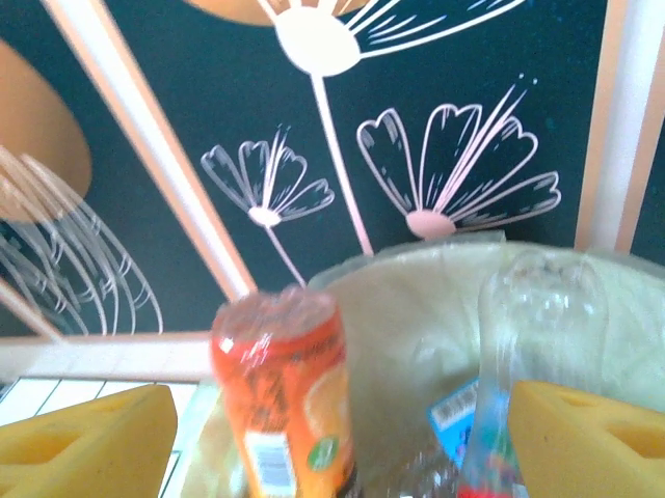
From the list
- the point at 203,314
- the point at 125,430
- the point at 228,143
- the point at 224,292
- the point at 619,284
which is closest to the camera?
the point at 125,430

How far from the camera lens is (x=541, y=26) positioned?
0.24 m

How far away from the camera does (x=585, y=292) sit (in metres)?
0.22

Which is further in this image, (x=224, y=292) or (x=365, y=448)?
(x=224, y=292)

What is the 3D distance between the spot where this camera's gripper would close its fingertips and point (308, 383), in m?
0.08

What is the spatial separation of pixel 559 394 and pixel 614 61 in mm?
257

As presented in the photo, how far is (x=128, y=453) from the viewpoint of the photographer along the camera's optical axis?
0.243 ft

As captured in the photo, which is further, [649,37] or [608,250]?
[608,250]

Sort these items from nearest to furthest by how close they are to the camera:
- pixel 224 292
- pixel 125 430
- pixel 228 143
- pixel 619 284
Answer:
pixel 125 430 → pixel 619 284 → pixel 228 143 → pixel 224 292

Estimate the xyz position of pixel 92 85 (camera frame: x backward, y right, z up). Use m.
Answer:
(-0.319, -0.188, 0.132)

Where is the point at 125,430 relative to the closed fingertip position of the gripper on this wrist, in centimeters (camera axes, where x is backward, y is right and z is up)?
(2.0, -3.9, 0.3)

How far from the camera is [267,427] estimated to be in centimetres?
17.5

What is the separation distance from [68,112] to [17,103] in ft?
0.15

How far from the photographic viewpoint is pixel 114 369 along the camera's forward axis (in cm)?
64.2

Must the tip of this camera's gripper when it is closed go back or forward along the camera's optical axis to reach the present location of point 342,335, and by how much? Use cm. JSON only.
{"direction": "forward", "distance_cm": 9.7}

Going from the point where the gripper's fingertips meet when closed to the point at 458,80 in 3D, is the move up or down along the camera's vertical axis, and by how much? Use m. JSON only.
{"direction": "up", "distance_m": 0.149}

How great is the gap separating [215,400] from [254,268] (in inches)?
8.92

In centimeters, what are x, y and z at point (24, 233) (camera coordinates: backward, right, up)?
(-45.6, -34.5, 2.2)

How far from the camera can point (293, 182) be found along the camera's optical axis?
348 millimetres

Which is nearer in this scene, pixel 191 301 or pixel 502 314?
pixel 502 314

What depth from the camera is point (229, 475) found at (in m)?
0.20

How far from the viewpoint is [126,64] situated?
303 millimetres

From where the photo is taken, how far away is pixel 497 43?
252mm

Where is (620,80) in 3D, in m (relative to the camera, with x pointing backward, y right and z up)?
(-0.255, 0.181, 0.109)

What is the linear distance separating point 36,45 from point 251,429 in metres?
0.32

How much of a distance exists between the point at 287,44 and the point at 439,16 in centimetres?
9.9

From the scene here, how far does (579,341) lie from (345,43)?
0.760ft
